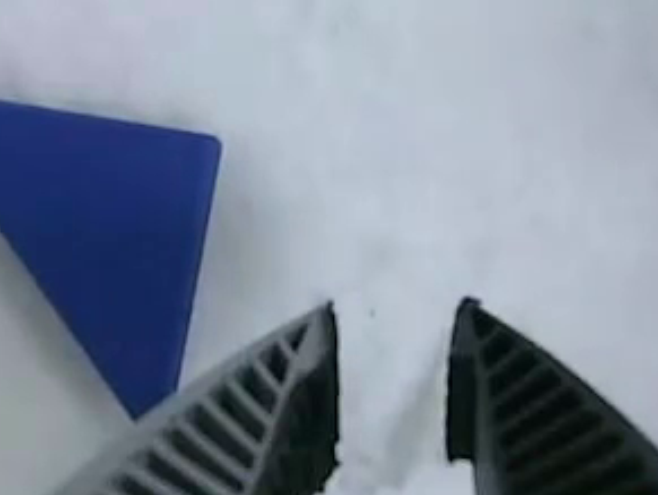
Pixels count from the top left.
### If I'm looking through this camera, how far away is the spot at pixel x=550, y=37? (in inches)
Depth: 6.1 inches.

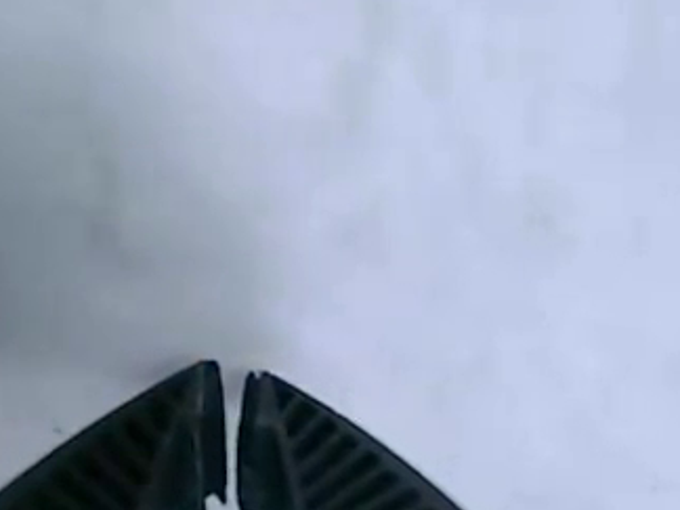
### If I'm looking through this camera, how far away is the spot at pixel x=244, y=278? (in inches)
Depth: 4.6 inches.

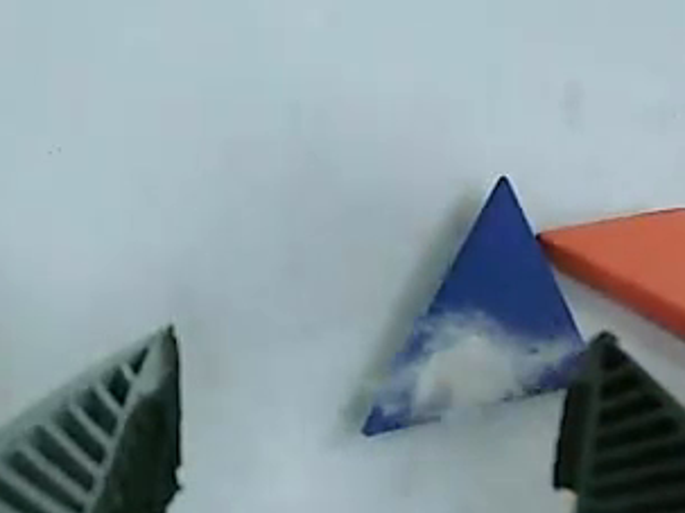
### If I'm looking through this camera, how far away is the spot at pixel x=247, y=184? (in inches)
Depth: 8.5 inches.

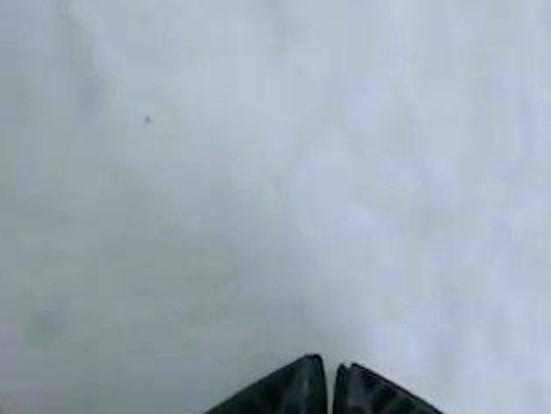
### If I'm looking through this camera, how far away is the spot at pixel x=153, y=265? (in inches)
Depth: 4.7 inches.

